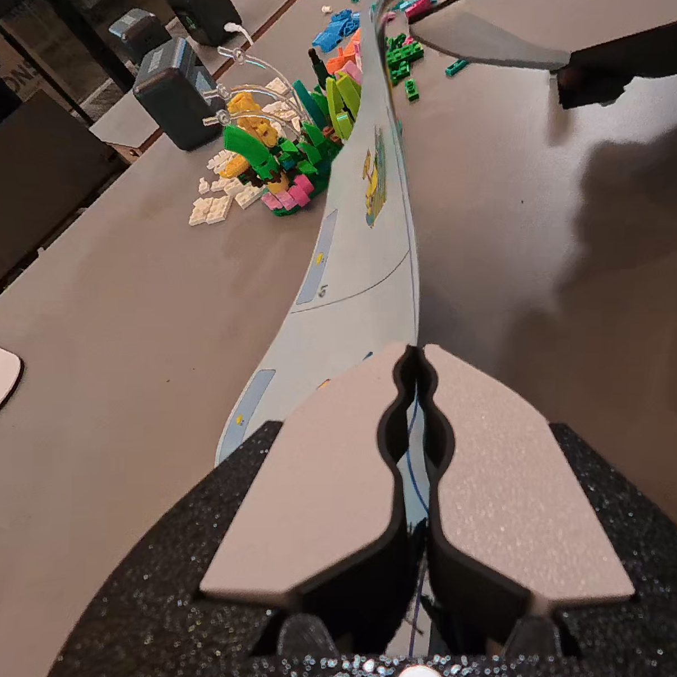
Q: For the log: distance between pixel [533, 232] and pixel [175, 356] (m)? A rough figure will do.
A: 0.22 meters
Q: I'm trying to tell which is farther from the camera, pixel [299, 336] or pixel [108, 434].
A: pixel [108, 434]
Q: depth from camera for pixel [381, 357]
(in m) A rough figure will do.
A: 0.12 meters
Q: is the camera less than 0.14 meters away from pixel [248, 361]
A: nope
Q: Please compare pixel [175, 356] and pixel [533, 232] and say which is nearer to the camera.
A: pixel [533, 232]
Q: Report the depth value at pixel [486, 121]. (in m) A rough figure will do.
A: 0.29 meters
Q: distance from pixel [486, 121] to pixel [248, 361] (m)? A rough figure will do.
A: 0.21 meters
